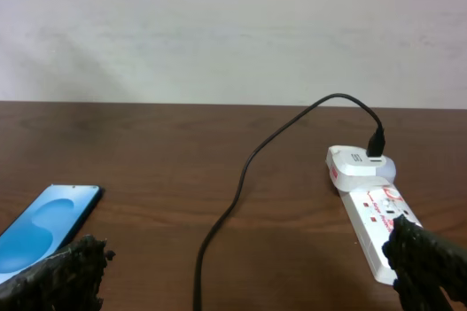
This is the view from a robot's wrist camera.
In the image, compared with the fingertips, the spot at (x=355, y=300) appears lower.
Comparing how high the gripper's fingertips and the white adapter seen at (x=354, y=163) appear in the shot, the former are lower.
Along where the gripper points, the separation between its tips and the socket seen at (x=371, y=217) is 17cm.
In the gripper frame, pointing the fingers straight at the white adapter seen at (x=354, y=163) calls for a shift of 14cm right and 9cm down.
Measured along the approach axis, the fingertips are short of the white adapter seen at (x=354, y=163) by 23cm.
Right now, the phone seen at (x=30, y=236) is 30cm from the gripper tips.
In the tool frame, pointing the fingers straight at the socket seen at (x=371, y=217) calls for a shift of 14cm right and 12cm down.
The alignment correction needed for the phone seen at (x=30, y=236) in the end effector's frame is 22cm left and 14cm down.
